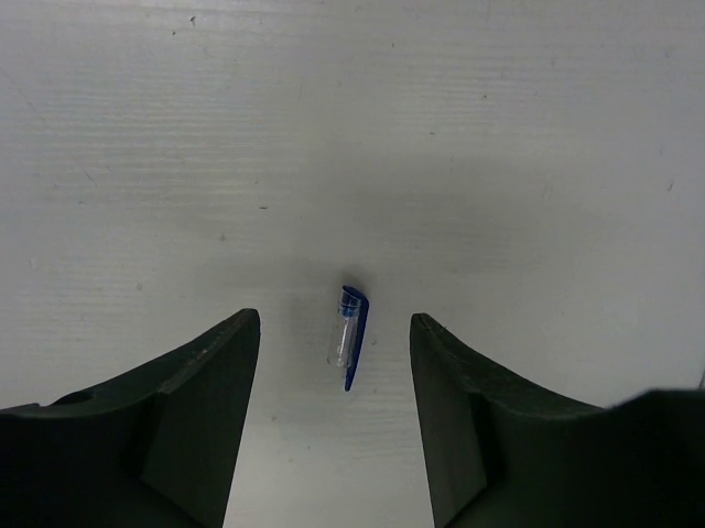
Now find how far the surface at [633, 451] is from the surface at [422, 120]. Reply in plain English.
The surface at [633, 451] lies at a distance from the surface at [422, 120] of about 13.7 cm.
From the camera's viewpoint, is the surface at [478, 468] closer in than the surface at [31, 91]? Answer yes or no.
Yes.
Checking: how far is the surface at [245, 451] from my camera right now? Reply in plain English.
The surface at [245, 451] sits 20.5 cm from the camera.
What distance separates the surface at [348, 64] from the camera? Reply in plain English.
The distance from the camera to the surface at [348, 64] is 14.6 cm.
Depth of the surface at [422, 120] from the viewer? Reply in plain English.
From the lens, the surface at [422, 120] is about 15.5 cm away.
